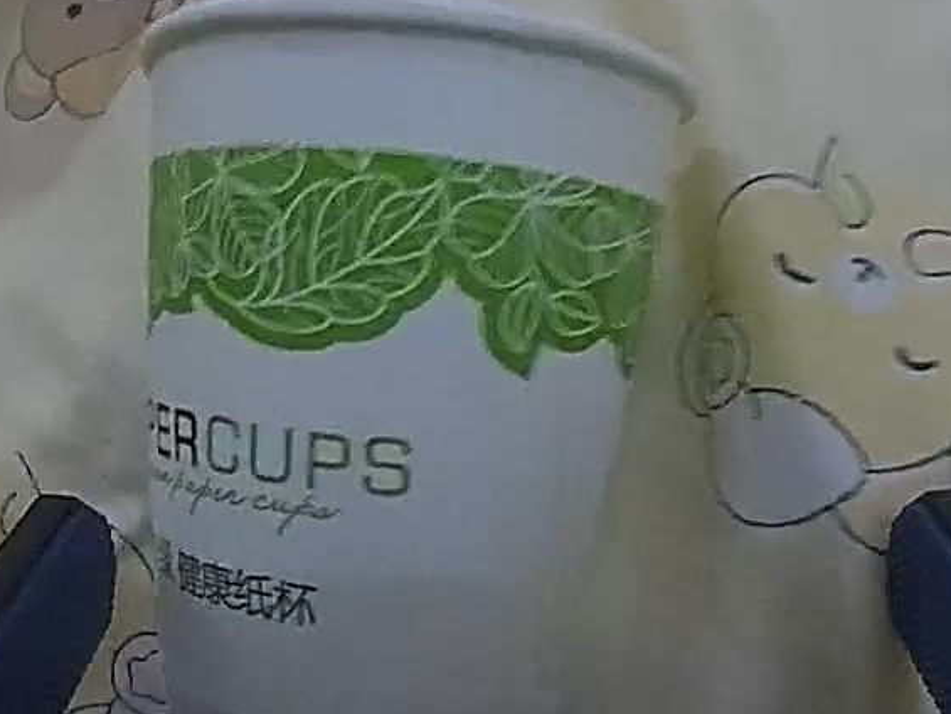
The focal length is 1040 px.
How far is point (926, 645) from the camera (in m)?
0.101
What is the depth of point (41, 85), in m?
0.218
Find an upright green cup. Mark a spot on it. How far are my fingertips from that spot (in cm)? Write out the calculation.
Where the fingertips would meet: pixel (508, 507), depth: about 12.9 cm
Upright green cup: pixel (401, 383), depth: about 10.1 cm
Forward = object depth - fingertip depth = 10.1 - 12.9 = -2.8 cm
Right of the fingertips: about -1.1 cm
Down from the fingertips: about -2.1 cm
Distance = sqrt(forward^2 + right^2 + down^2) = sqrt((-2.8)^2 + (-1.1)^2 + (-2.1)^2) = 3.7 cm
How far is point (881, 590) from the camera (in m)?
0.116
